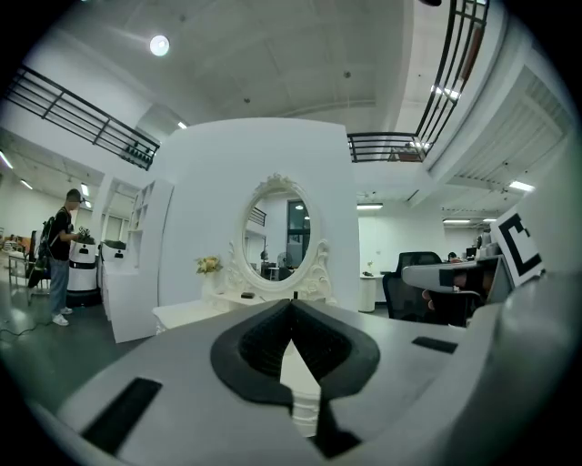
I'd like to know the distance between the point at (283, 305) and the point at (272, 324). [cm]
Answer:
1.9 cm
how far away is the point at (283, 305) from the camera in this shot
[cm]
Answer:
9.7 cm
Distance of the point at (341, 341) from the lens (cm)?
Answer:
5.6 cm
